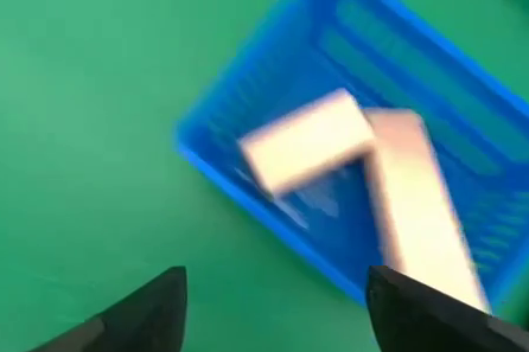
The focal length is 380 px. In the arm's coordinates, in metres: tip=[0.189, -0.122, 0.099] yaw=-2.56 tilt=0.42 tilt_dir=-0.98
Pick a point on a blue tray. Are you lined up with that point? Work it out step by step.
Blue tray: at (472, 168)
Spot straight below the gripper: (257, 258)
Gap right in the picture ≈ 0.115 m
Gap up in the picture ≈ 0.048 m
Picture right, in the arm's axes = (cos(yaw), sin(yaw)) = (cos(-2.56), sin(-2.56)) = (-0.836, -0.549)
Picture up, in the arm's axes = (-sin(yaw), cos(yaw)) = (0.549, -0.836)
Move = gap right × picture right + gap up × picture up = 0.115 × (-0.836, -0.549) + 0.048 × (0.549, -0.836) = (-0.070, -0.103) m
Target = tip + move = (0.189, -0.122) + (-0.070, -0.103) = (0.119, -0.225) m
Distance to move = √((-0.070)² + (-0.103)²) = 0.125 m
Lined up (within 0.02 m)? 0.125 ≥ 0.02, so no
